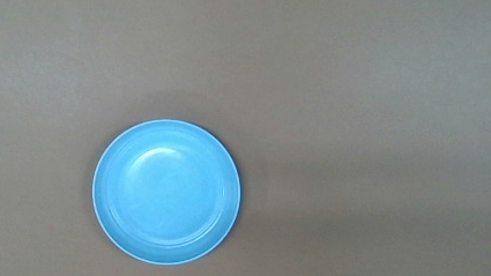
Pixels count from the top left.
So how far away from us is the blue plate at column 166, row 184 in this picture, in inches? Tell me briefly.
Measured from the camera, the blue plate at column 166, row 184 is 24.6 in away.
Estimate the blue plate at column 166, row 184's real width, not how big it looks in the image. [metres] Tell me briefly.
The estimated width of the blue plate at column 166, row 184 is 0.199 m.
